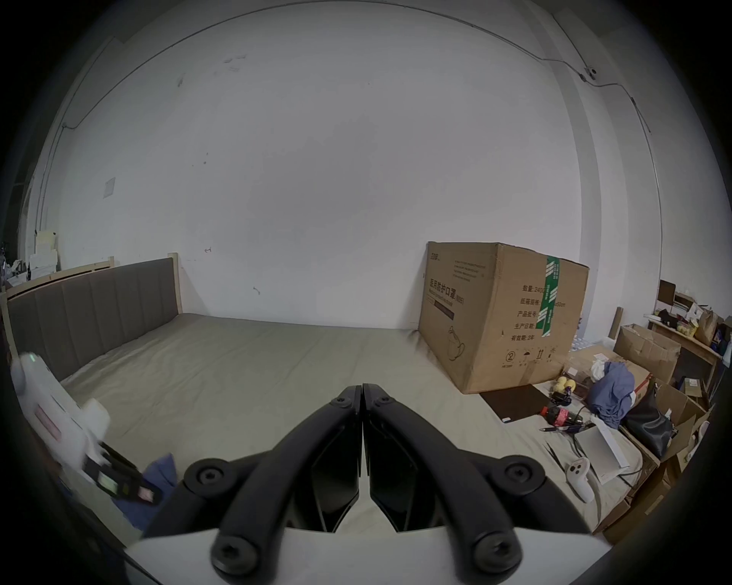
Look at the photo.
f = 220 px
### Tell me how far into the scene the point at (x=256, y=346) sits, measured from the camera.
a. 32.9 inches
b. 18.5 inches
a

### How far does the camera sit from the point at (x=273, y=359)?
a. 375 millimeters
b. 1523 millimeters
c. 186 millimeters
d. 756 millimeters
d

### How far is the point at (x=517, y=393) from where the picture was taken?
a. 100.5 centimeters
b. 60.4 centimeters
b

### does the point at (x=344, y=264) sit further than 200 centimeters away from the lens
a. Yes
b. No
b

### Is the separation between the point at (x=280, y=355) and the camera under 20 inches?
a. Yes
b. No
b

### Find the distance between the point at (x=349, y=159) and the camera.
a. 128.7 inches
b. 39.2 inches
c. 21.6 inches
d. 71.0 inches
b

